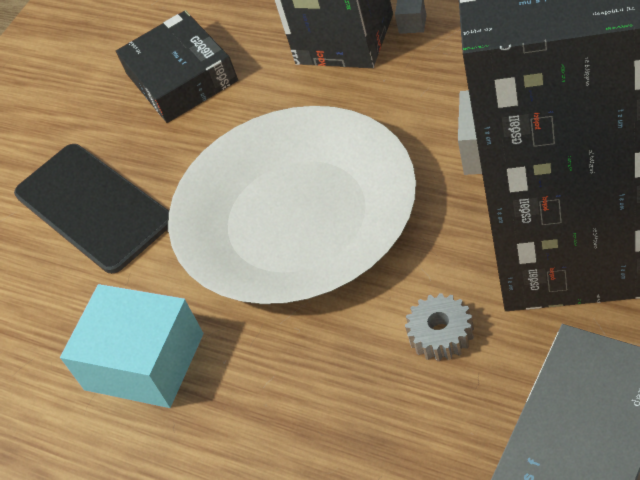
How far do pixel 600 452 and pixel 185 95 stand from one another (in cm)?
49.8

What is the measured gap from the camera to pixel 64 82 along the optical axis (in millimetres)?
1029

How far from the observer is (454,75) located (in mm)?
926

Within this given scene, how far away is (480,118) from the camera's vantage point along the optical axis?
2.064ft

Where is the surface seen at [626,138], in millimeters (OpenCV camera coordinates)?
(172, -57, 639)

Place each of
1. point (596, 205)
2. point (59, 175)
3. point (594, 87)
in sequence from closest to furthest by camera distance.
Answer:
point (594, 87)
point (596, 205)
point (59, 175)

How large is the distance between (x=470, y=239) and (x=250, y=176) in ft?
0.616

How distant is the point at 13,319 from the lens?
870 mm

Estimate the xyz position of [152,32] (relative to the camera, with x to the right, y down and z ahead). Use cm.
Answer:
(-14.7, -18.2, 99.7)

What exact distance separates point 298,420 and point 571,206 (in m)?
0.230

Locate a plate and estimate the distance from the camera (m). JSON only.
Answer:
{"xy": [291, 204], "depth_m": 0.874}

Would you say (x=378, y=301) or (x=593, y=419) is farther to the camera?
(x=378, y=301)

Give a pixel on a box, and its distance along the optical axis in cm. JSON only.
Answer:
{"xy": [177, 66], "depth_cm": 96.2}

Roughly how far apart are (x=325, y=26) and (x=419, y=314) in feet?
0.918

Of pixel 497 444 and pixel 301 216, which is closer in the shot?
pixel 497 444

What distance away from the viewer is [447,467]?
2.350 feet

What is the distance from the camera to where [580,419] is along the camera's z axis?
2.028 feet

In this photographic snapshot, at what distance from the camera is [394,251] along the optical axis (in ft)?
2.723

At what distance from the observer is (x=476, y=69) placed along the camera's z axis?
0.600 metres
